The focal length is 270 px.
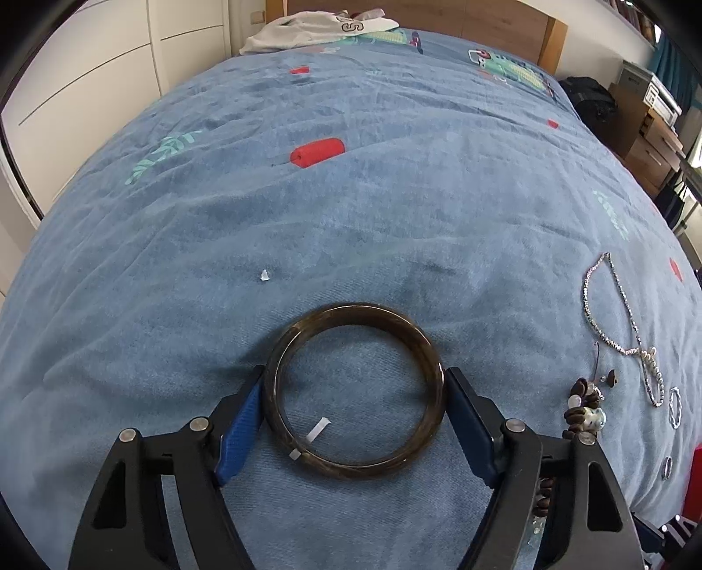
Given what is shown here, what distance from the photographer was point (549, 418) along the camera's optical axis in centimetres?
9.6

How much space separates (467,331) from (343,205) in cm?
10.0

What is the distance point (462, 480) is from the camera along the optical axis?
8.5cm

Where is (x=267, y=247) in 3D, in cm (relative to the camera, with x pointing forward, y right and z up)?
(13.6, -4.7, 2.7)

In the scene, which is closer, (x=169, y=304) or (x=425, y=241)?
(x=169, y=304)

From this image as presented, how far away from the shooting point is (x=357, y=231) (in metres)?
0.144

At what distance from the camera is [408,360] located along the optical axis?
11.1 cm

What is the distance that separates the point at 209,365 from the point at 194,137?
263mm

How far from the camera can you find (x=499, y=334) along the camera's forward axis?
118mm

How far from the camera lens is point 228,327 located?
112 mm

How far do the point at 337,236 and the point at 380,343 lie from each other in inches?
2.49

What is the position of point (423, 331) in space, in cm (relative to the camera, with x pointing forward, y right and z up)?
(11.2, 2.8, -1.4)

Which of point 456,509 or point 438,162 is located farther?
point 438,162

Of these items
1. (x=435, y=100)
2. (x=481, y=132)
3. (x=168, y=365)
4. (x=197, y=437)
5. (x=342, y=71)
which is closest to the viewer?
(x=197, y=437)

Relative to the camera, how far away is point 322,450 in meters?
0.090

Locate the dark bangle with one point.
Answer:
[353,393]

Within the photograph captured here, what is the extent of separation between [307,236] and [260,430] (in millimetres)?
99

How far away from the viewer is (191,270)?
126 mm

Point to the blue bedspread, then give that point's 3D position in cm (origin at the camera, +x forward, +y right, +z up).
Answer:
[351,211], at (15.2, -0.3, 5.1)
